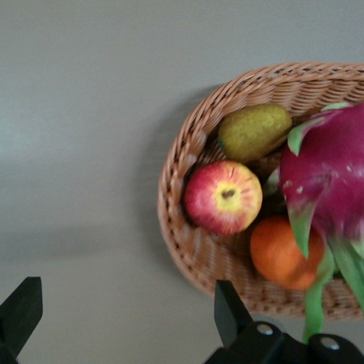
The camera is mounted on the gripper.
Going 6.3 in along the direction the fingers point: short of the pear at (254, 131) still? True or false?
false

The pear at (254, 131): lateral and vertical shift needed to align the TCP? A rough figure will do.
4 in right, 4 in up

